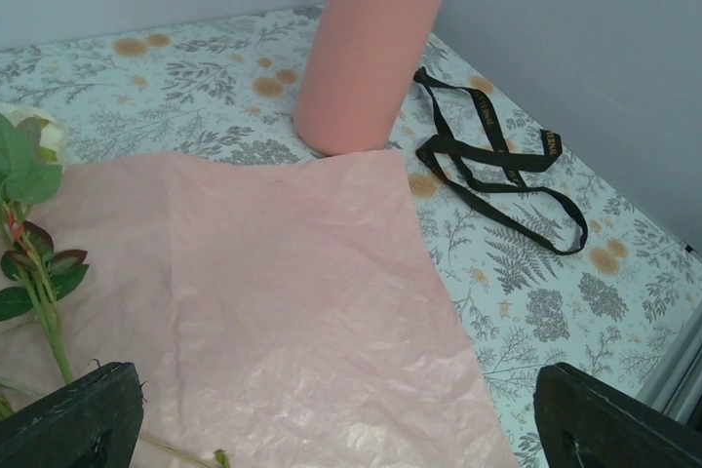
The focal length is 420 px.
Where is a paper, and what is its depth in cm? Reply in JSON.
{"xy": [261, 292], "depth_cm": 38.7}
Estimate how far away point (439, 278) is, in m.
0.447
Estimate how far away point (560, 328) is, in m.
0.450
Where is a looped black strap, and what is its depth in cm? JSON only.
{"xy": [443, 143], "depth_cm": 56.1}
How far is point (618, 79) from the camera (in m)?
0.628
